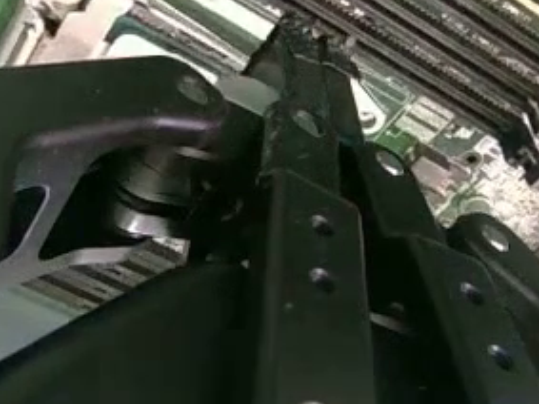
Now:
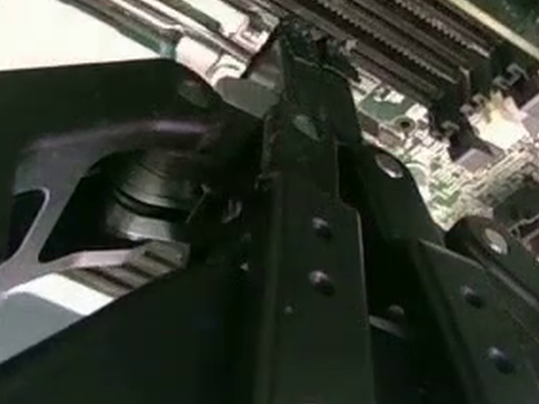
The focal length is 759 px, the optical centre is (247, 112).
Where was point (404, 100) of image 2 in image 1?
[474, 134]
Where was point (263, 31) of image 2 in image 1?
hidden
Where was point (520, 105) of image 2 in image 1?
out of view
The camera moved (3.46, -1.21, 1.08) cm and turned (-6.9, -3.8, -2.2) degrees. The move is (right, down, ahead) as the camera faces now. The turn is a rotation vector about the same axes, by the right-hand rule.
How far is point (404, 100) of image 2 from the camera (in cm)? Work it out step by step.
Same point in image 1: (474, 134)
Lens distortion: small
Without the rotation = (474, 134) rotated by (6.9, 3.8, 2.2) degrees = (532, 52)
Parallax in x = 532 - 404 = 128 px
Pixels from centre = 532 - 247 = 285 px
Depth = (focal length * move right - pixels from centre * move ahead) / parallax = (759 * 3.46 - 285 * 1.08) / 128 = (2626.14 - 307.8) / 128 = 2318.34 / 128 = 18.1 cm
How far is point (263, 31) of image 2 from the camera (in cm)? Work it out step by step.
Same point in image 1: hidden, so can't triangulate
Depth by eye ≈ 17.2 cm
